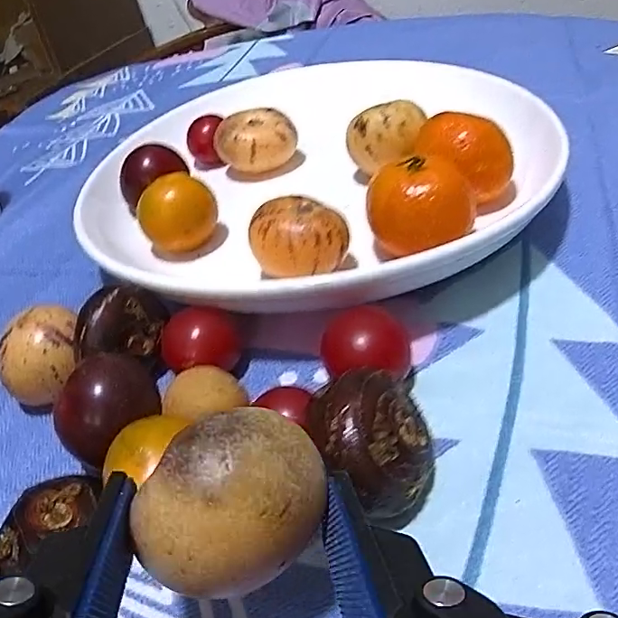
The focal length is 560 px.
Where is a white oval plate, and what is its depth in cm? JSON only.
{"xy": [320, 98], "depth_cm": 35.0}
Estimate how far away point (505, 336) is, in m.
0.187
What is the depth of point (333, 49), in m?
0.479
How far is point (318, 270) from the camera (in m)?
0.207
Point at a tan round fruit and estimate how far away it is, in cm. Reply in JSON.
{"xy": [235, 498], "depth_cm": 10.0}
